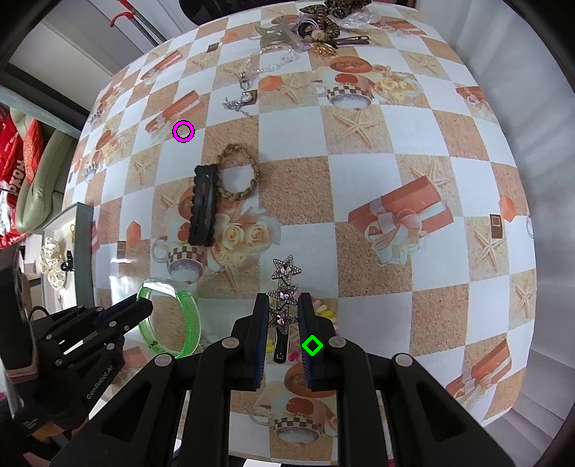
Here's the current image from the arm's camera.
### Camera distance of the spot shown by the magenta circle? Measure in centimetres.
23.0cm.

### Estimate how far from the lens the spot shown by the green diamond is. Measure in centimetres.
7.5cm.

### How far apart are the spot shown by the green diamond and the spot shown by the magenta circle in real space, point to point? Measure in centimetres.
27.1cm.

